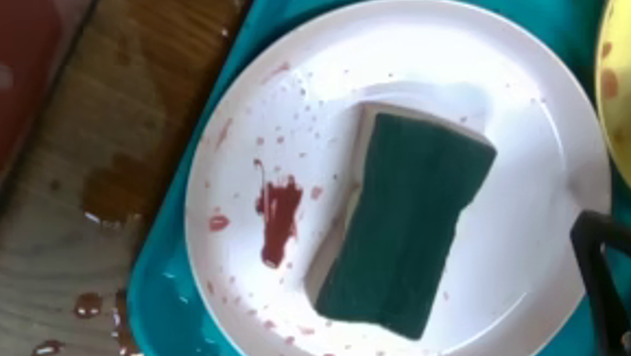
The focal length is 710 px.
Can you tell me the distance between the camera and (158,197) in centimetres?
31.6

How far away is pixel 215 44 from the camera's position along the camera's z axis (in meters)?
0.30

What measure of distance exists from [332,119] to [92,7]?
11.2 cm

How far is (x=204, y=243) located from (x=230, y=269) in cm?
1.9

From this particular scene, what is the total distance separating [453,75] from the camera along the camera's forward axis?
0.31m

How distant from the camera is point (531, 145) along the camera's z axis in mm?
328

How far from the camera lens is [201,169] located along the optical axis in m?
0.31

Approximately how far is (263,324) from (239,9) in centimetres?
14.4

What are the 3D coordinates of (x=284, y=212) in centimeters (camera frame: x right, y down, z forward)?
(-1.4, 1.6, 32.1)

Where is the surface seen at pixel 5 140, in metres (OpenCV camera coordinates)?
(-0.132, -0.016, 0.297)

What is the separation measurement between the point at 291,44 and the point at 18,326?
0.587 ft

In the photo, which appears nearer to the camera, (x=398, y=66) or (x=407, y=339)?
(x=398, y=66)

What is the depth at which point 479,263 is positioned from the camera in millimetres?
338

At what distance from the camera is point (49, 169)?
30.7cm

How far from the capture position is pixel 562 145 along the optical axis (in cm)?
32.8

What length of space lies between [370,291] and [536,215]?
91 mm

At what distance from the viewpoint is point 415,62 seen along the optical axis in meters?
0.31

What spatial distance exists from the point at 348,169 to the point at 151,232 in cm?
9.2

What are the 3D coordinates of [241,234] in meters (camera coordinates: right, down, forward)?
(-0.034, 0.026, 0.322)

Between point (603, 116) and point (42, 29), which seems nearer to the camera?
point (42, 29)
